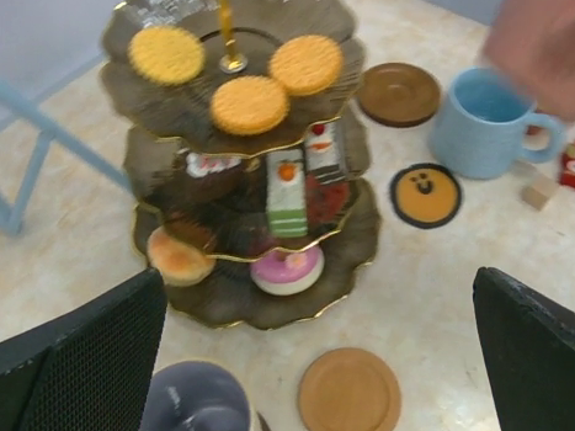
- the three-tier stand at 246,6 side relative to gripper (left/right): Left.
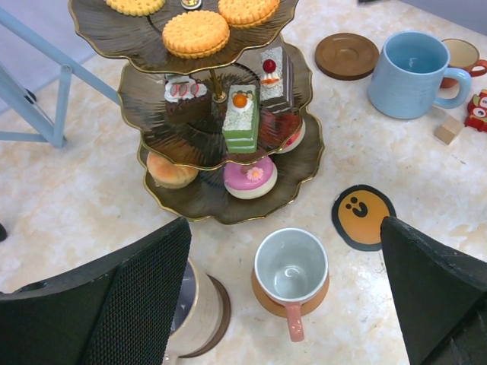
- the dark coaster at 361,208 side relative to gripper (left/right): Right.
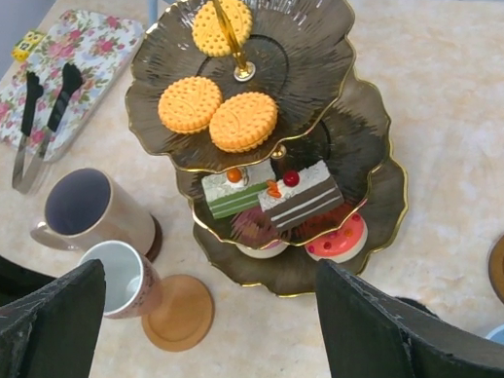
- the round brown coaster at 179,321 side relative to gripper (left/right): Left.
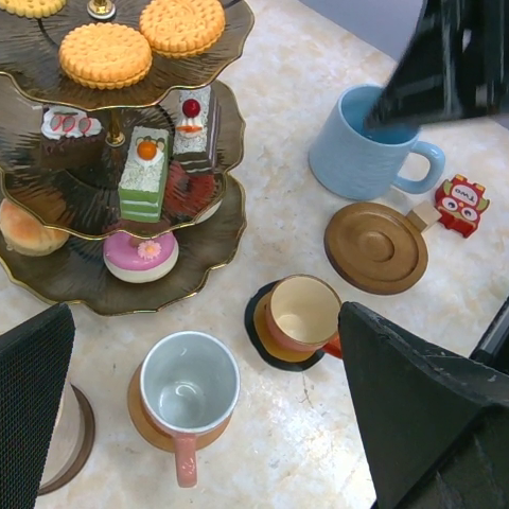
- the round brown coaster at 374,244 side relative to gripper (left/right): Right.
